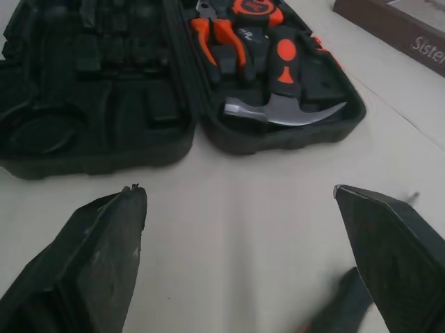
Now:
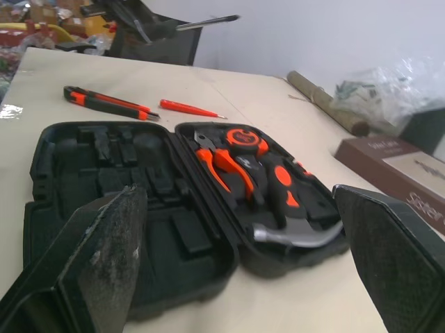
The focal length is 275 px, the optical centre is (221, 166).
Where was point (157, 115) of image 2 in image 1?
out of view
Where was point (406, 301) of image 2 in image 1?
on the gripper
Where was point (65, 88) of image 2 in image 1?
out of view
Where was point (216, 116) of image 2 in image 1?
out of view
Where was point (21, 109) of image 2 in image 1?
out of view
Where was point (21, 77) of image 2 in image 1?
out of view
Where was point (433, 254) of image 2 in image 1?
on the gripper
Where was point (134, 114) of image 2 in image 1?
out of view
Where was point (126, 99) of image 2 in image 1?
out of view
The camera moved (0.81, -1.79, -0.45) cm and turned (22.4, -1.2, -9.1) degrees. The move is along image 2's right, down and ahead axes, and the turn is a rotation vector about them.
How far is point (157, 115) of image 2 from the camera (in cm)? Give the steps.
In image 1: out of view, so can't triangulate
Depth ≈ 44.2 cm
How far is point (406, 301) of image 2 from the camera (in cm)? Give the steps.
In image 1: it moves with the camera, so can't triangulate
Depth ≈ 6.2 cm
